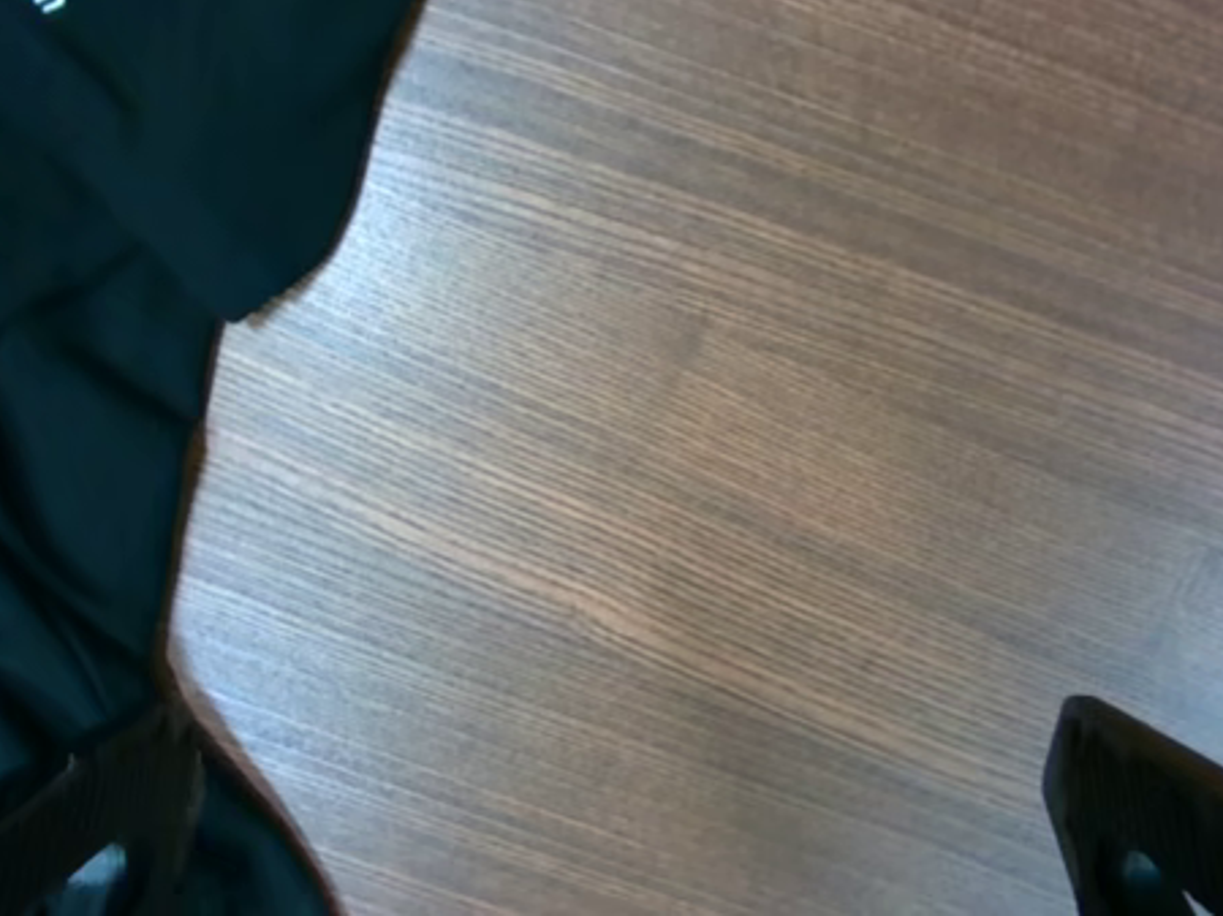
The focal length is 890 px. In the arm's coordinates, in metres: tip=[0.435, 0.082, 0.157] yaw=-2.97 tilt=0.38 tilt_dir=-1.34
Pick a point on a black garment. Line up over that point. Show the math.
Black garment: pixel (58, 178)
Going straight down, the gripper lands at: (638, 502)
Error right in the image ≈ -0.164 m
Error up in the image ≈ 0.092 m
Image right, in the arm's axes = (cos(yaw), sin(yaw)) = (cos(-2.97), sin(-2.97)) = (-0.985, -0.171)
Image up, in the arm's axes = (-sin(yaw), cos(yaw)) = (0.171, -0.985)
Move = error right × image right + error up × image up = -0.164 × (-0.985, -0.171) + 0.092 × (0.171, -0.985) = (0.177, -0.063) m
New position = tip + move = (0.435, 0.082) + (0.177, -0.063) = (0.612, 0.019) m
Length of the move = √(0.177² + (-0.063)²) = 0.188 m
Lined up already (within 0.02 m)? 0.188 ≥ 0.02, so no
